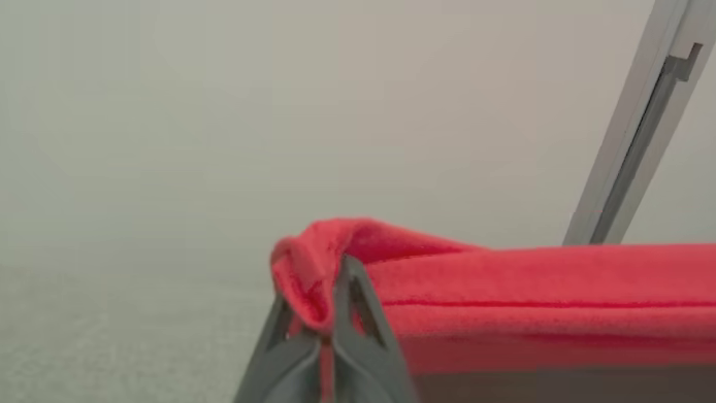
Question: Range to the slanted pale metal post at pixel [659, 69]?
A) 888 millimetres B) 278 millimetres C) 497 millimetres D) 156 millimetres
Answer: C

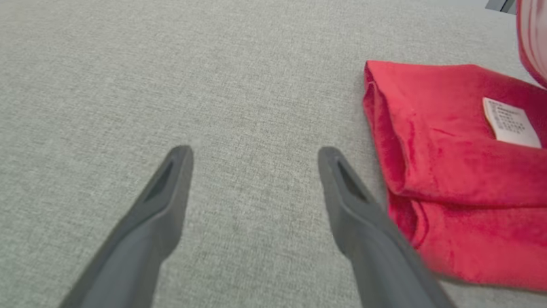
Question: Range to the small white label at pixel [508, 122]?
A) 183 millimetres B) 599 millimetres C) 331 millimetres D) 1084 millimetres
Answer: A

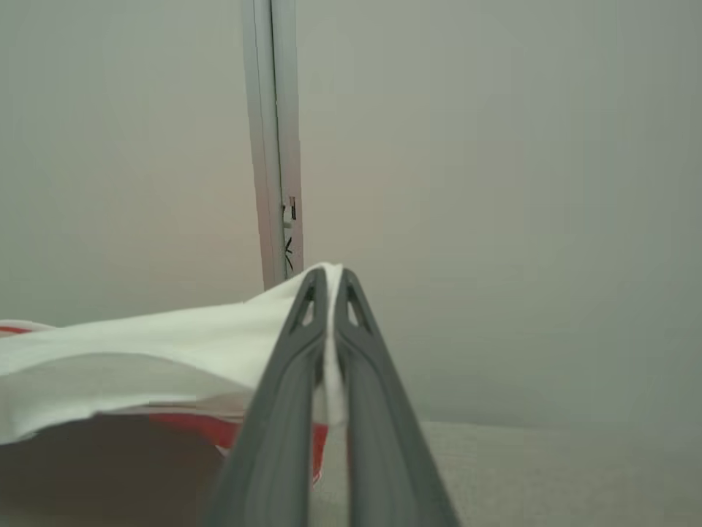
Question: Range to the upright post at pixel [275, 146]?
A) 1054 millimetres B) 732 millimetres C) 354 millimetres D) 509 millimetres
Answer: D

